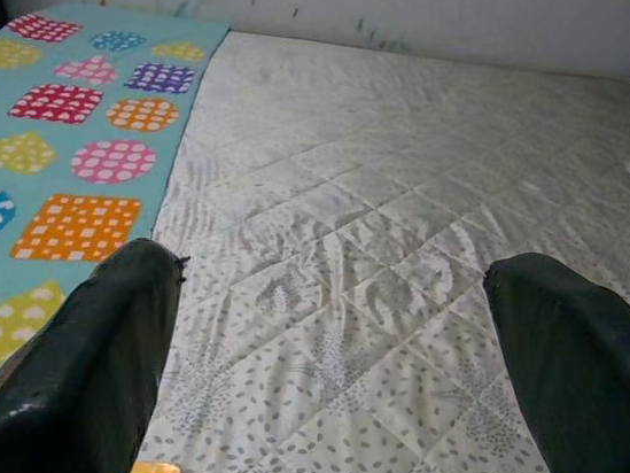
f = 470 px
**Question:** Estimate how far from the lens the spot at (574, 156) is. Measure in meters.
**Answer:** 1.008 m

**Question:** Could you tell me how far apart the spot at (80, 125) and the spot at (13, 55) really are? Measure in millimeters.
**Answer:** 310 mm

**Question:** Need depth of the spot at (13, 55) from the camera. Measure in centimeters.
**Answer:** 95.1 cm

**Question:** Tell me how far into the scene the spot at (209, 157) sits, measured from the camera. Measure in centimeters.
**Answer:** 79.3 cm

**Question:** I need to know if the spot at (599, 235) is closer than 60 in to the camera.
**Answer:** yes

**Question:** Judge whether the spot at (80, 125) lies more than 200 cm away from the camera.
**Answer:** no

